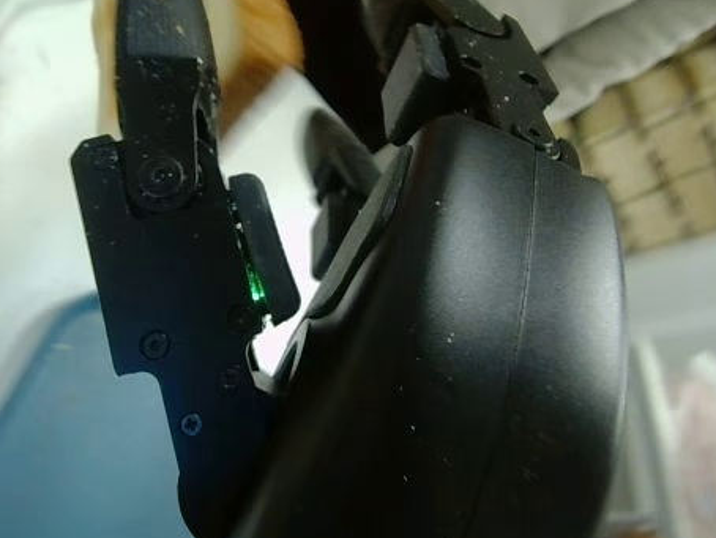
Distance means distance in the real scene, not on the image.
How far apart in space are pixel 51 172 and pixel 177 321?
0.674ft

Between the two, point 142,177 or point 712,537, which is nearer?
point 142,177

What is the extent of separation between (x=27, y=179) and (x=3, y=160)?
0.044 feet

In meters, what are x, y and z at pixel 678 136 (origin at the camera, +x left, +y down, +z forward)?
(-1.936, -0.817, 3.121)

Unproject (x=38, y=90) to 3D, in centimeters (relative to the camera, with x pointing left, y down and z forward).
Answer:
(17.1, -9.5, 22.6)

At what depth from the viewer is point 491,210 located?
0.075m

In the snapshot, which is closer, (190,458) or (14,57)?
(190,458)

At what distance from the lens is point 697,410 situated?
149.7 cm

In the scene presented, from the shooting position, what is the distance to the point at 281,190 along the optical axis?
14.95 inches

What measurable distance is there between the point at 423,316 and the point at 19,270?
20.9 centimetres

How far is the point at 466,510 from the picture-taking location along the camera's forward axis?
0.197 feet

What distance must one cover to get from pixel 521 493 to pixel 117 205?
0.225 ft

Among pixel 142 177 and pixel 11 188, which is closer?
pixel 142 177

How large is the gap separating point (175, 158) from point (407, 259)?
0.040 meters

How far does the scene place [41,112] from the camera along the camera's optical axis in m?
0.224

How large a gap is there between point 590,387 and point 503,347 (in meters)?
0.013

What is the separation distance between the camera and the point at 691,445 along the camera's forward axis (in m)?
1.383

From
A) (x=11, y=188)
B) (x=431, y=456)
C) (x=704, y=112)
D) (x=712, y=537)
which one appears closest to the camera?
(x=431, y=456)

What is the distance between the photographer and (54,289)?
20.8 cm

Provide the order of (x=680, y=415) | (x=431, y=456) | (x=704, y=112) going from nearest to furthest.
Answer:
(x=431, y=456) < (x=680, y=415) < (x=704, y=112)

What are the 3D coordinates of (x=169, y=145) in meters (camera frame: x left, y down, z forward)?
(0.030, -0.020, 0.072)

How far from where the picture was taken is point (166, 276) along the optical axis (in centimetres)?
7.2

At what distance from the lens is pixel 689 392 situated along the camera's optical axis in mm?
1576
